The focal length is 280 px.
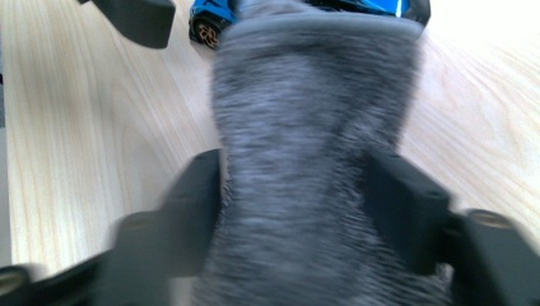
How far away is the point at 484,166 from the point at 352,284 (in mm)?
97

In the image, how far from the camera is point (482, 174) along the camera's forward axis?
132 millimetres

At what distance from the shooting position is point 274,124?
9.1 centimetres

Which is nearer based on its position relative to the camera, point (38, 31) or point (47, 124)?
point (47, 124)

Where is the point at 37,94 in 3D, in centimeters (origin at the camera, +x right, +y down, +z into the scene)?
(-16.1, -4.0, 19.0)

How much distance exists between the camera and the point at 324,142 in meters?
0.093

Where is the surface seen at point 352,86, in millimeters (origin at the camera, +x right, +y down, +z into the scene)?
(28, -23, 95)

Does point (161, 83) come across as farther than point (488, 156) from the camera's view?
Yes

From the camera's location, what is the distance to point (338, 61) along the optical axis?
9.2cm

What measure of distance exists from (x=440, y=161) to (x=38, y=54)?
0.285 metres

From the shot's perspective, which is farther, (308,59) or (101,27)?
(101,27)

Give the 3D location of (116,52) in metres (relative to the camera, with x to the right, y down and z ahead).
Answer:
(-0.113, -0.074, 0.203)

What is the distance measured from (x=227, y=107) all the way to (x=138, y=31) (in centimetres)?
3.4

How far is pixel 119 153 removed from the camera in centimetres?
15.9

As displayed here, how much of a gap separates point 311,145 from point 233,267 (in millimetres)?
46

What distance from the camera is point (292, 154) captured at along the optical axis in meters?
0.090

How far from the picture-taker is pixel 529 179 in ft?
0.421

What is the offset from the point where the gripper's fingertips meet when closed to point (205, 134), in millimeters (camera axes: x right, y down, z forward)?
(-45, -17, 47)

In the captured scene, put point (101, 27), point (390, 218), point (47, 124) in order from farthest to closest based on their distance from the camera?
1. point (101, 27)
2. point (47, 124)
3. point (390, 218)

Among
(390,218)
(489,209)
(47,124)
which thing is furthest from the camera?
(47,124)

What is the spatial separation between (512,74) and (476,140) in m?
0.054

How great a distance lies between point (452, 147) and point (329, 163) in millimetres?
87

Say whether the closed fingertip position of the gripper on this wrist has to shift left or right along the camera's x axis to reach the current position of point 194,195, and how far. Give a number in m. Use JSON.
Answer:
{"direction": "left", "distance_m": 0.028}

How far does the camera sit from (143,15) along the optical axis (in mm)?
74

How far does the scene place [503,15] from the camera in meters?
0.181

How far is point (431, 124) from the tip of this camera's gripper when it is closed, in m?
0.088

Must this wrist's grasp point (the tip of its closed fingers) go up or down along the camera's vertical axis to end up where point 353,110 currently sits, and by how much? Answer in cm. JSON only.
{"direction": "up", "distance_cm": 2.1}
